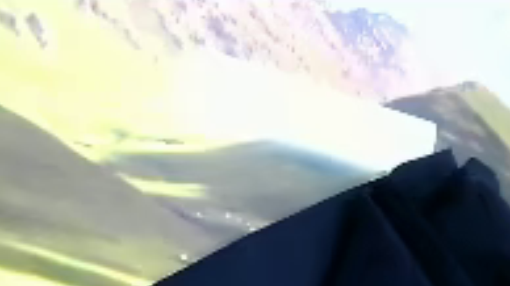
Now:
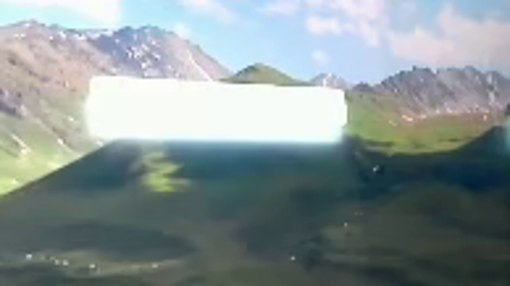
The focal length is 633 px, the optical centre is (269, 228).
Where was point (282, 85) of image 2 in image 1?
[492, 109]
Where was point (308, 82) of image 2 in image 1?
out of view
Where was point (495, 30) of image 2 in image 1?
out of view
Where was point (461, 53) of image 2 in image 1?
out of view
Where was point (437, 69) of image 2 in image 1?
out of view
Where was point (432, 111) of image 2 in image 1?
out of view
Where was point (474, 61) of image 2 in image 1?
out of view
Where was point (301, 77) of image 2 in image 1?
out of view
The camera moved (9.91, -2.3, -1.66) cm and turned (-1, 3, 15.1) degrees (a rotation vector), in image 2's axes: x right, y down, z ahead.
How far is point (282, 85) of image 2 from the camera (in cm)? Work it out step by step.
Same point in image 1: (492, 109)
Lens distortion: small
Corrected for the turn = (492, 109) rotated by (1, -3, -15.1) degrees = (417, 50)
Disparity in x = 417 - 282 = 135 px
Pixels from centre = 417 - 269 = 148 px
Depth = (focal length * move right - pixels from centre * move ahead) / disparity = (633 * 9.91 - 148 * (-1.66)) / 135 = (6273.03 - (-245.68)) / 135 = 6518.71 / 135 = 48.3 cm
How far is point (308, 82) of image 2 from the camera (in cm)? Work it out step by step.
Same point in image 1: out of view, so can't triangulate
Depth ≈ 48.7 cm
